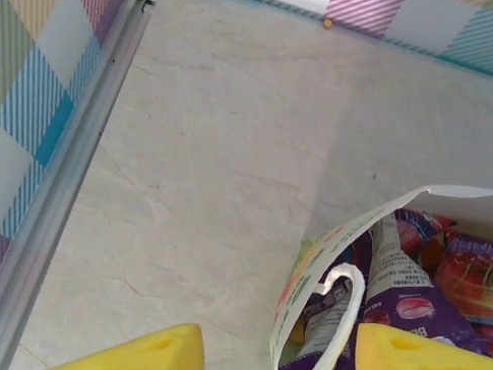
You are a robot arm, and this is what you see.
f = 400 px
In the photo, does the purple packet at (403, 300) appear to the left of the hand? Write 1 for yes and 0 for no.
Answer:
0
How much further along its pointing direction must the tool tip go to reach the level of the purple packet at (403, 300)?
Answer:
It's 9.4 cm.
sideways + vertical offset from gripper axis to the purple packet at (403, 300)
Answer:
Move 6.5 cm right and 6.8 cm down.
